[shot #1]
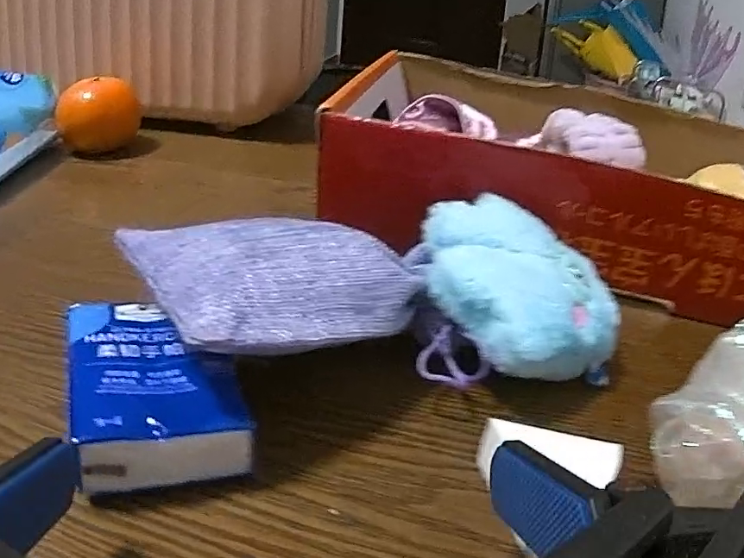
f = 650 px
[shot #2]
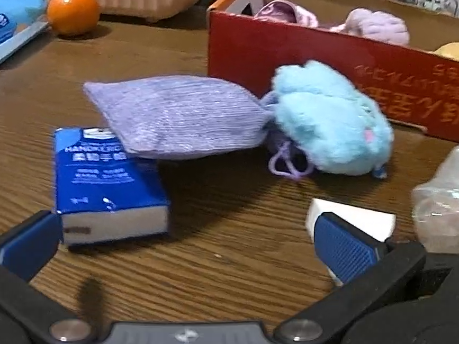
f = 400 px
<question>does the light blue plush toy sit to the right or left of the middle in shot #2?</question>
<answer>right</answer>
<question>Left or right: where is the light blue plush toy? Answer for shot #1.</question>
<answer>right</answer>
